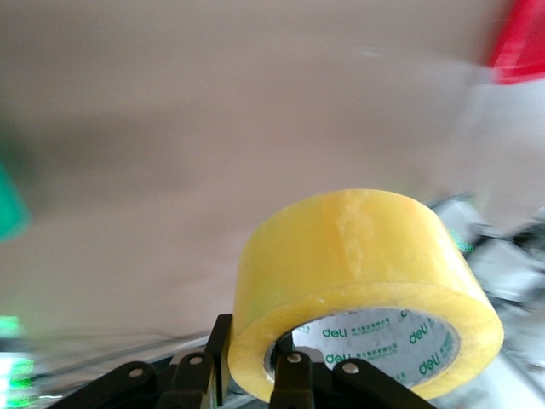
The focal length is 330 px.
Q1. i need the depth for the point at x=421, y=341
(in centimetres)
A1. Around 16.0 cm

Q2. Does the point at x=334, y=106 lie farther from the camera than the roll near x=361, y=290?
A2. Yes

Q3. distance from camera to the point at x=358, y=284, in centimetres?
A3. Around 10.4 cm

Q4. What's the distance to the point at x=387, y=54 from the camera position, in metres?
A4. Around 0.504 m

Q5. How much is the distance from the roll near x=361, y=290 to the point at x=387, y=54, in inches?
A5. Around 19.7 in

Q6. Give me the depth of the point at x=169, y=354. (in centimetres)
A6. Around 74.8 cm

